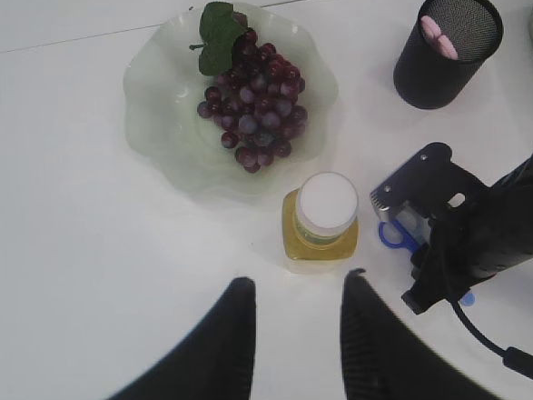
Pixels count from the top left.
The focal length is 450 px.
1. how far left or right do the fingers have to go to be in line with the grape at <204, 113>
9.9 cm to the left, roughly.
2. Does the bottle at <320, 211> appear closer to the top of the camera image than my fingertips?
Yes.
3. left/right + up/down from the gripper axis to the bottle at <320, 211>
Move 1.5 cm to the right and 3.9 cm down.
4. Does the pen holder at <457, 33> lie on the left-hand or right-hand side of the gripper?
The answer is right.
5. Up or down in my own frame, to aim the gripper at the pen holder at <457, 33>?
Shift up.
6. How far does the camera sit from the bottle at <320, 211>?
I'd estimate 27.9 cm.
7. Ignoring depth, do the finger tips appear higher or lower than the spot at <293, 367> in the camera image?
The finger tips are higher in the camera image.
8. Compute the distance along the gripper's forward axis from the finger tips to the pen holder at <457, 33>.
I'd say 37.6 cm.
